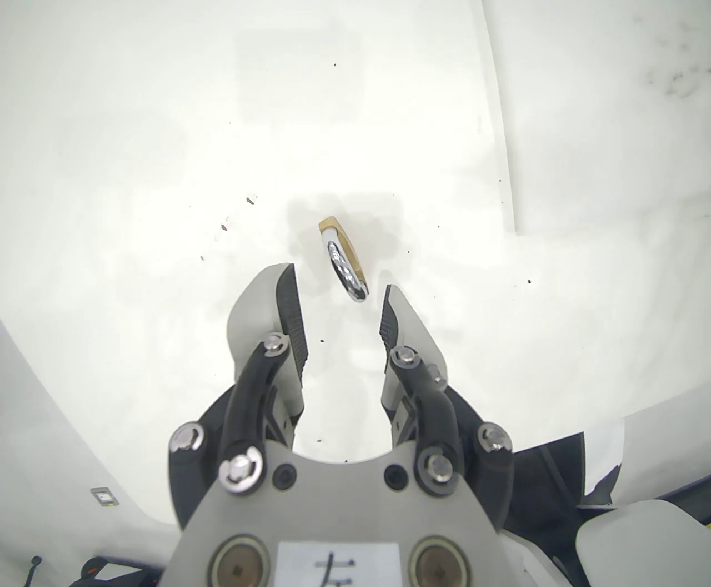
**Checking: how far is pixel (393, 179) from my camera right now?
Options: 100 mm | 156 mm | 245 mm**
156 mm

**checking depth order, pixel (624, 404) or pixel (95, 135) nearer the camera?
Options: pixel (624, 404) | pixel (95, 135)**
pixel (95, 135)

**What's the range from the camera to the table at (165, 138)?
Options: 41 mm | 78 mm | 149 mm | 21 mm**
149 mm

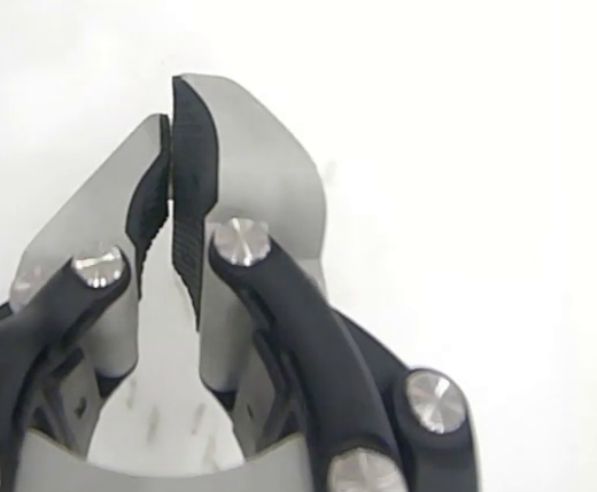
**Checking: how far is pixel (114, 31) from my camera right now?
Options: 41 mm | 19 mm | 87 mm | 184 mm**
184 mm

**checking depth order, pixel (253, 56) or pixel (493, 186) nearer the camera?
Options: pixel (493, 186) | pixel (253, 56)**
pixel (253, 56)

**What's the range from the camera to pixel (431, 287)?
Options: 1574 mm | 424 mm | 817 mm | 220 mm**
220 mm

